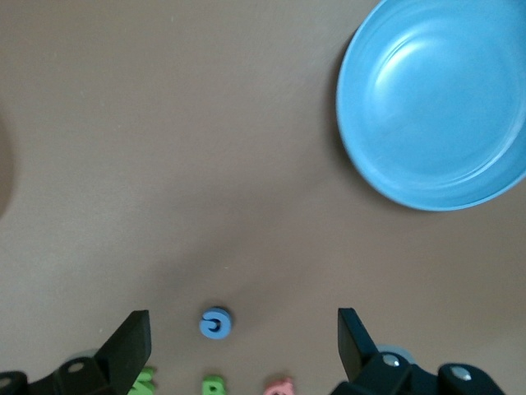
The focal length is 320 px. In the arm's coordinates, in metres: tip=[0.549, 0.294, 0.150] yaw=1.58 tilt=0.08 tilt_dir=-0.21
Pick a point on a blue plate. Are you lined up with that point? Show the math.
Blue plate: at (431, 92)
Spot straight below the gripper: (255, 229)
Error right in the picture: about 0.162 m
Error up in the picture: about 0.129 m
Picture right, in the arm's axes = (cos(yaw), sin(yaw)) = (cos(1.58), sin(1.58)) = (-0.009, 1.000)
Picture up, in the arm's axes = (-sin(yaw), cos(yaw)) = (-1.000, -0.009)
Move = error right * picture right + error up * picture up = 0.162 * (-0.009, 1.000) + 0.129 * (-1.000, -0.009) = (-0.130, 0.161) m
Goal = tip + move = (0.549, 0.294) + (-0.130, 0.161) = (0.419, 0.455) m
Length of the move = sqrt((-0.130)^2 + 0.161^2) = 0.207 m
Lined up (within 0.02 m)? 0.207 >= 0.02, so no
